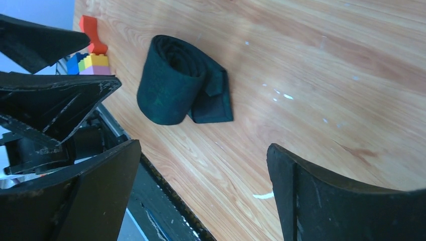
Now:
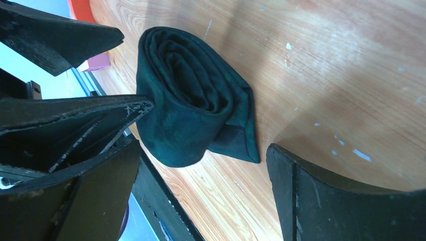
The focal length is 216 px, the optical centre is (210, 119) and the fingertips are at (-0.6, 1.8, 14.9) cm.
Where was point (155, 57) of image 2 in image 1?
[161, 51]
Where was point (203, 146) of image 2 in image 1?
[184, 105]
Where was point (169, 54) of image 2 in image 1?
[170, 53]
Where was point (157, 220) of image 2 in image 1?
[144, 210]
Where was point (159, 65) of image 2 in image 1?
[163, 55]
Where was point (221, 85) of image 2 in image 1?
[202, 68]
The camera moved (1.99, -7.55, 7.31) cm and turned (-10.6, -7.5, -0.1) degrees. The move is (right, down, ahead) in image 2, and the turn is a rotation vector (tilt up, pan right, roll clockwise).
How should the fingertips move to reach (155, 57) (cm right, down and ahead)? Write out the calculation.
In image 1: (161, 51)
Lens distortion: small
With the camera's turn undone = (161, 51) rotated by (10.6, 7.5, 0.1) degrees = (188, 6)
Parallax in y = 6 - 57 = -51 px
Pixels from centre = 6 - 119 = -113 px
Depth = (focal length * move down - pixels from centre * move ahead) / parallax = (216 * (-7.55) - (-113) * 7.31) / (-51) = (-1630.8 - (-826.03)) / (-51) = -804.77 / (-51) = 15.8 cm
Right of the camera = (x - centre x) * depth / focal length = (155 - 210) * 15.8 / 216 = -4.0 cm
Down from the camera = (y - centre y) * depth / focal length = (57 - 119) * 15.8 / 216 = -4.5 cm
From the fingertips = (right, down, depth) - fingertips = (-4.0, -4.5, 15.8) - (-0.6, 1.8, 14.9) = (-3.4, -6.3, 0.9) cm
Between the fingers? no
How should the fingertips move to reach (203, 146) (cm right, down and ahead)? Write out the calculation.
In image 1: (184, 105)
Lens distortion: small
With the camera's turn undone = (184, 105) rotated by (10.6, 7.5, 0.1) degrees = (212, 64)
Parallax in y = 64 - 146 = -82 px
Pixels from centre = 64 - 119 = -55 px
Depth = (focal length * move down - pixels from centre * move ahead) / parallax = (216 * (-7.55) - (-55) * 7.31) / (-82) = (-1630.8 - (-402.05)) / (-82) = -1228.75 / (-82) = 15.0 cm
Right of the camera = (x - centre x) * depth / focal length = (203 - 210) * 15.0 / 216 = -0.5 cm
Down from the camera = (y - centre y) * depth / focal length = (146 - 119) * 15.0 / 216 = 1.9 cm
From the fingertips = (right, down, depth) - fingertips = (-0.5, 1.9, 15.0) - (-0.6, 1.8, 14.9) = (0.1, 0.1, 0.1) cm
Between the fingers? yes
